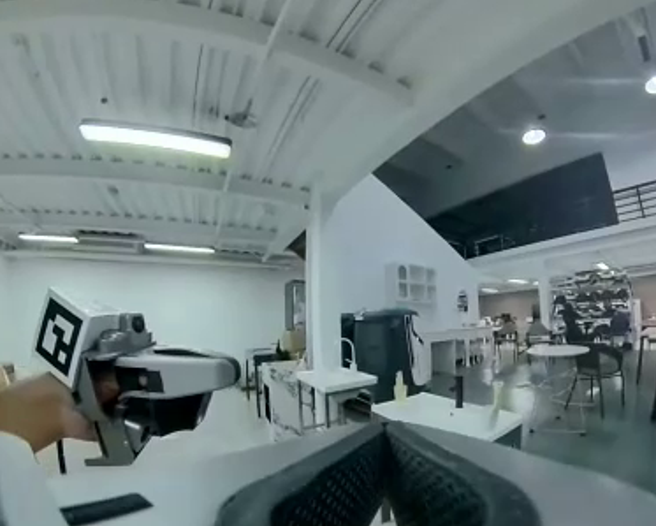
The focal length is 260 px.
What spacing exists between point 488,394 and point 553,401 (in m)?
0.811

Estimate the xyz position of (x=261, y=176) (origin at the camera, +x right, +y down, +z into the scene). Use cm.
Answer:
(-80.8, -102.1, 318.2)

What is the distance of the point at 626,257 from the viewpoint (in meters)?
3.936

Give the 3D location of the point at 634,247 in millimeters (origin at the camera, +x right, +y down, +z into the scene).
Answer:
(6841, -608, 3617)

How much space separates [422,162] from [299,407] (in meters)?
8.228

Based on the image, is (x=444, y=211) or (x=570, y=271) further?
(x=444, y=211)

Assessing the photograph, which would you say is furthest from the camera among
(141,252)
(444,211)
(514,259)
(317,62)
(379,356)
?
(444,211)

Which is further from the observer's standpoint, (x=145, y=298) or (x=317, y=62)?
(x=145, y=298)

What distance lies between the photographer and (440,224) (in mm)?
9321

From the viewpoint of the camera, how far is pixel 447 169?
27.665 feet

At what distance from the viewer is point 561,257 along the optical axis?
5.135 meters

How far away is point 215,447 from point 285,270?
14.504 ft

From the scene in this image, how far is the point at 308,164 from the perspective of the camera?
9.582 ft

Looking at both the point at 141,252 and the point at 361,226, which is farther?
the point at 141,252

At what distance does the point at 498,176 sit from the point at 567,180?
6.687 feet

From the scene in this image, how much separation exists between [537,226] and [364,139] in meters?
7.061

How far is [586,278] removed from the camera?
442.3 cm

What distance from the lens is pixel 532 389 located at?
2470 mm

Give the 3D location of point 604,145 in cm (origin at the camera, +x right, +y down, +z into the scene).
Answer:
(642.3, -317.9, 408.4)

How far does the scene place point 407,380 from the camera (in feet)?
8.127

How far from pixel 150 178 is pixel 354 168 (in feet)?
7.280

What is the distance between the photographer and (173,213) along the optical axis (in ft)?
13.569

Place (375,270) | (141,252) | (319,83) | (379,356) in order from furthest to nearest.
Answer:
(141,252) > (375,270) > (379,356) > (319,83)
